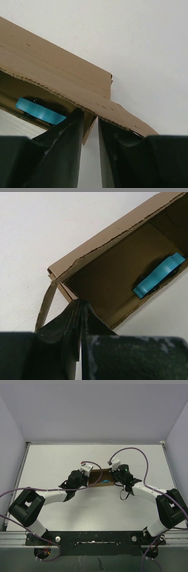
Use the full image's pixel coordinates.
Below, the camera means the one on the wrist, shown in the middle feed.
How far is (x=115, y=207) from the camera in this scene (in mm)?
284

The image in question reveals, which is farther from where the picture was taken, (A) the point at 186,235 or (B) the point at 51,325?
(A) the point at 186,235

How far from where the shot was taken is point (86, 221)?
0.914 feet

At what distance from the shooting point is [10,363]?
3.1cm

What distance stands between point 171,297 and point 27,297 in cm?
19.9

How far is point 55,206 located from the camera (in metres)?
0.288

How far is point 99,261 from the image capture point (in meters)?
0.253

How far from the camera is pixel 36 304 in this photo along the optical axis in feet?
0.794

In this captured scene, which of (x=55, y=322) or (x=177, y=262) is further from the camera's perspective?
(x=177, y=262)

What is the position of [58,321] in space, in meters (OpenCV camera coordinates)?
(-0.019, 0.019, 0.095)

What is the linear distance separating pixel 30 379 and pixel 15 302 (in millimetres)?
228

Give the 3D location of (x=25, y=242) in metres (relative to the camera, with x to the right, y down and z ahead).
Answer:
(-0.108, -0.069, 0.271)

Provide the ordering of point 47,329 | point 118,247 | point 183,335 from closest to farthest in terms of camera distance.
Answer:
point 47,329 → point 183,335 → point 118,247

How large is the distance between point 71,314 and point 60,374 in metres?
0.044

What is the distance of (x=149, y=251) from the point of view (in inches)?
10.22

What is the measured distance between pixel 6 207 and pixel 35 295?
0.171 m

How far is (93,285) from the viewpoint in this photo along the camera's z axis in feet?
0.807
